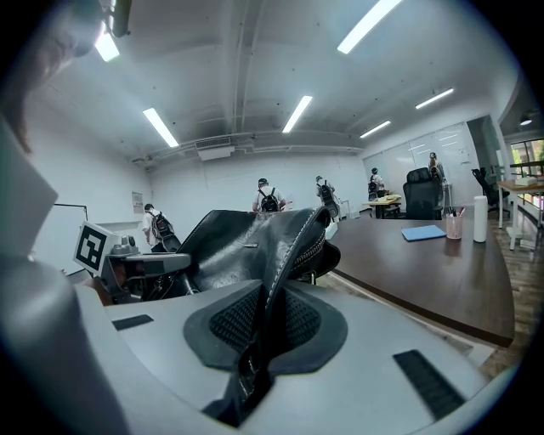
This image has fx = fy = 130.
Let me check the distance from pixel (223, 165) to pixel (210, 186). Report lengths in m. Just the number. 0.79
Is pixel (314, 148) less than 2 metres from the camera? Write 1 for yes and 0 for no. 0
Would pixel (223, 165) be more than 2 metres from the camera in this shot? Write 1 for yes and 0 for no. 1
